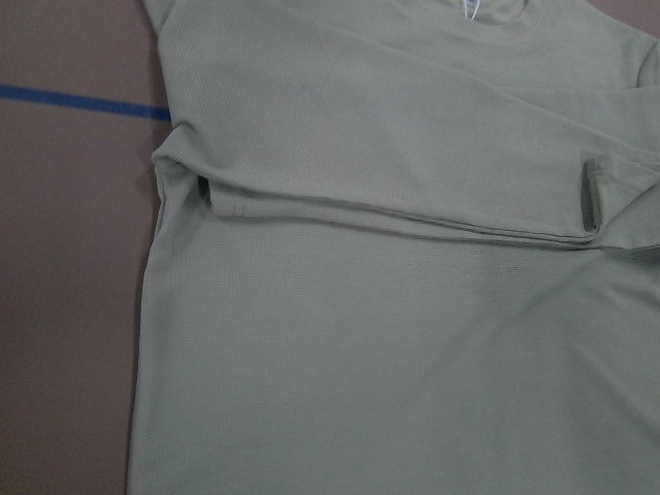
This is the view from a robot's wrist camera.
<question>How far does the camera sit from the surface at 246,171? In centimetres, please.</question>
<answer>Around 34.1 cm.</answer>
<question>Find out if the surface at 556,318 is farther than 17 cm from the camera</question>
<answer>Yes.</answer>
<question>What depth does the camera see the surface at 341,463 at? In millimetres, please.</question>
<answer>Around 316 mm.</answer>
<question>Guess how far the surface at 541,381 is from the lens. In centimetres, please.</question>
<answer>Around 38.0 cm.</answer>
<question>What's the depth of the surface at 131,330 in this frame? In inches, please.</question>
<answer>Around 11.6 in.</answer>
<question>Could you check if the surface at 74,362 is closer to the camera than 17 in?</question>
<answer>Yes.</answer>
